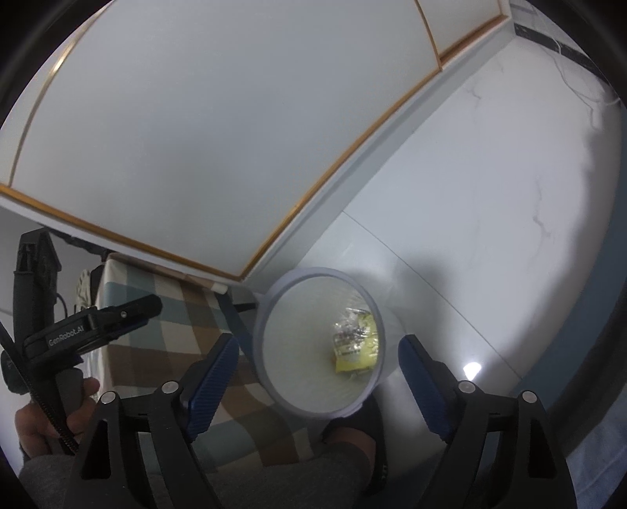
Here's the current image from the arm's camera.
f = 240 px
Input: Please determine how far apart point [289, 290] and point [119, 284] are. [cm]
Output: About 30.2 cm
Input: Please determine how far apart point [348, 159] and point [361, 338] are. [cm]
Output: About 38.2 cm
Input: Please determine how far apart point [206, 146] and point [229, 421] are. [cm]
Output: About 40.6 cm
